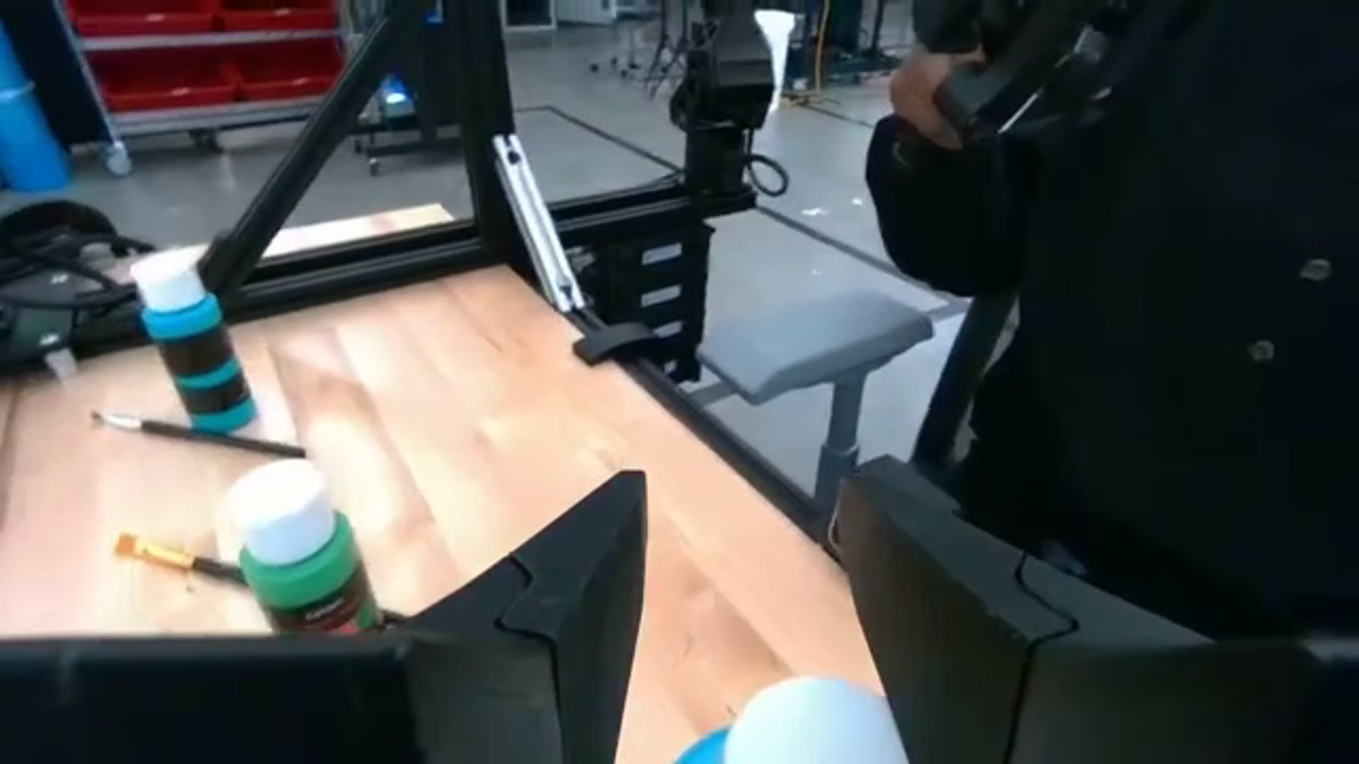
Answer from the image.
<question>Determine the length of the blue paint bottle. [inches] Number only.</question>
<answer>4.0</answer>
<question>Of the two, the blue paint bottle and the white cap @ column 281, row 508, which is closest to the camera?</question>
<answer>white cap</answer>
